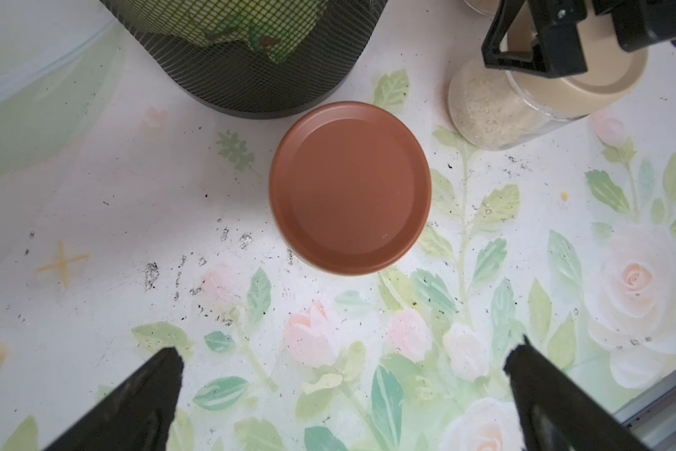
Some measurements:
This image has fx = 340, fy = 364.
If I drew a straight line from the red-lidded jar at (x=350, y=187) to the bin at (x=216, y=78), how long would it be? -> Around 12.6 centimetres, point to point.
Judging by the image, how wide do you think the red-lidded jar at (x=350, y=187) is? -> Best guess: 7.9 centimetres.
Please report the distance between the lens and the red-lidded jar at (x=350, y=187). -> Its depth is about 16.4 centimetres.
